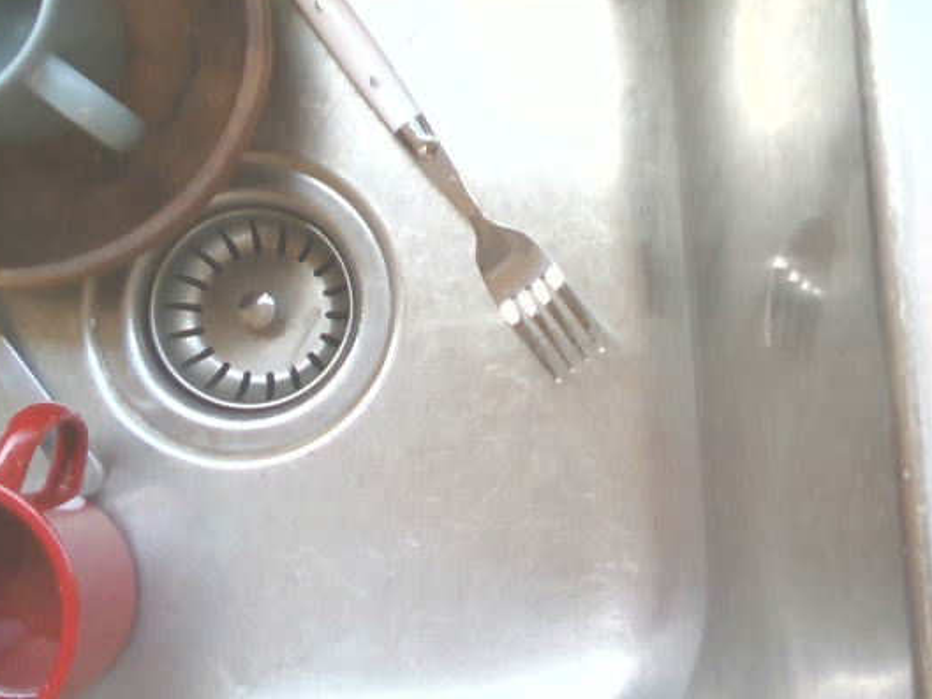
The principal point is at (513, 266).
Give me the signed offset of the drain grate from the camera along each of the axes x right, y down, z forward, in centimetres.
(-10.2, 1.1, 41.9)
